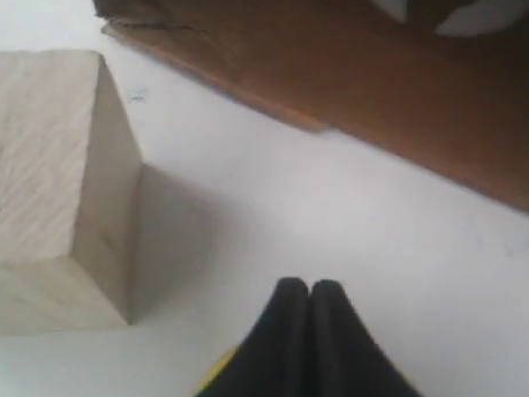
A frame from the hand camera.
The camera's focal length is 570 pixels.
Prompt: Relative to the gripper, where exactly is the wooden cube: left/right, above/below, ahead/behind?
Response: 0.068 metres to the left, 0.021 metres up and 0.026 metres forward in the hand's frame.

